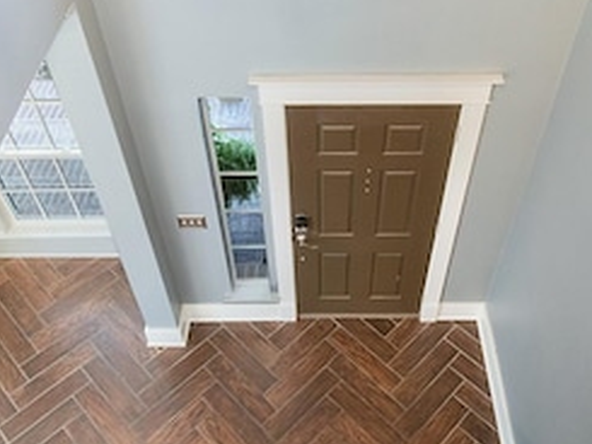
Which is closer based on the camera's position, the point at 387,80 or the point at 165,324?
the point at 387,80

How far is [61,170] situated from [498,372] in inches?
131

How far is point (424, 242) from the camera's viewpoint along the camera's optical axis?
4.07 metres

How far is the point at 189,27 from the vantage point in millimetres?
2945

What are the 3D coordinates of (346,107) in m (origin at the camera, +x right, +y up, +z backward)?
(0.27, 0.59, -3.28)

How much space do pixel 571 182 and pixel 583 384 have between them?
90cm

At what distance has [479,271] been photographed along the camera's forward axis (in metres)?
4.26

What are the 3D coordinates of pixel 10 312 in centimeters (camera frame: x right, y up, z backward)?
(-201, -63, -473)

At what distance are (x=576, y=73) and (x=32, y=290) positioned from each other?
3.95 meters

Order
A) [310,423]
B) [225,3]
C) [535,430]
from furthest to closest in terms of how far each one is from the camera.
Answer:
[310,423]
[535,430]
[225,3]

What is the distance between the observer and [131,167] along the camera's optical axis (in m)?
3.45

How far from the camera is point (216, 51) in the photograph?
304 centimetres

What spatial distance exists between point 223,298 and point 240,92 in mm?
1740

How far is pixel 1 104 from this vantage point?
7.23 feet

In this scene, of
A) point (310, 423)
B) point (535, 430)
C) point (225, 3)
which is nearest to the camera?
point (225, 3)

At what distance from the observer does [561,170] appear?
9.98 ft

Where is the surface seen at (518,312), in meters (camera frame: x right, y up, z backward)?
(1.30, -0.52, -3.73)

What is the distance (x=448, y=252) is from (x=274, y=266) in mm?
1139

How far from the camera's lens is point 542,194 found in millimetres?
3320

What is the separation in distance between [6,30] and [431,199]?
2.44 metres

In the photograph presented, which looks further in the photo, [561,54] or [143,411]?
[143,411]

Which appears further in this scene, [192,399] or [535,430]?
[192,399]

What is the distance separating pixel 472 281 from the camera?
4.34 meters
